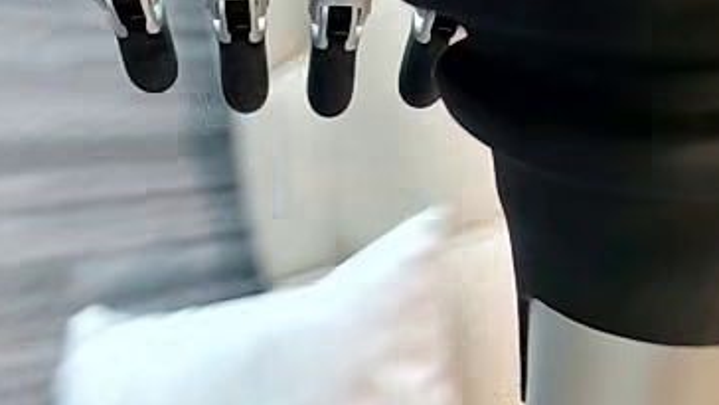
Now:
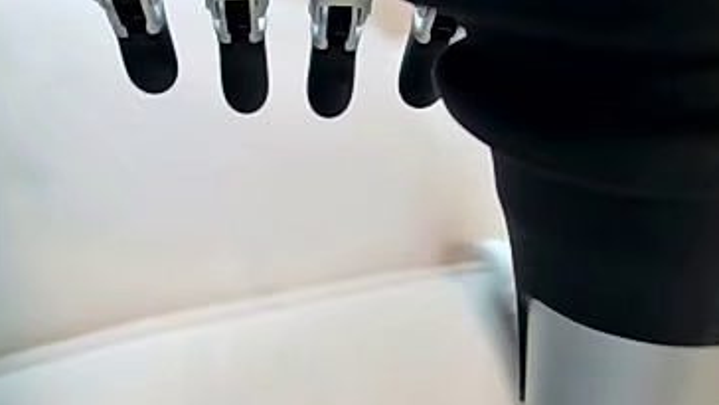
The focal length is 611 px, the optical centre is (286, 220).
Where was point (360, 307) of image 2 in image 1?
hidden
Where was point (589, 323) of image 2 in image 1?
on the gripper
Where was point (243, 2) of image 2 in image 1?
on the gripper
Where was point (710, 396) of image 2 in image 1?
on the gripper
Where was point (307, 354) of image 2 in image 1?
hidden
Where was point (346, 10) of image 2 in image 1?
on the gripper
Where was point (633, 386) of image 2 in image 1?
on the gripper
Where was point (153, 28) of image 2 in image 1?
on the gripper
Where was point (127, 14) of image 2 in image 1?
on the gripper
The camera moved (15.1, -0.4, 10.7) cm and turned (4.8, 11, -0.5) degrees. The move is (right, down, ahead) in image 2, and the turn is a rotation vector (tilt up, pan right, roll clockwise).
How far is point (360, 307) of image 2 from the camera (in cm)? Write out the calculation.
Match in image 1: hidden, so can't triangulate
Estimated depth ≈ 38.1 cm
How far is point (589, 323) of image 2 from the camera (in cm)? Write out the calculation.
Match in image 1: it moves with the camera, so can't triangulate
Estimated depth ≈ 6.3 cm
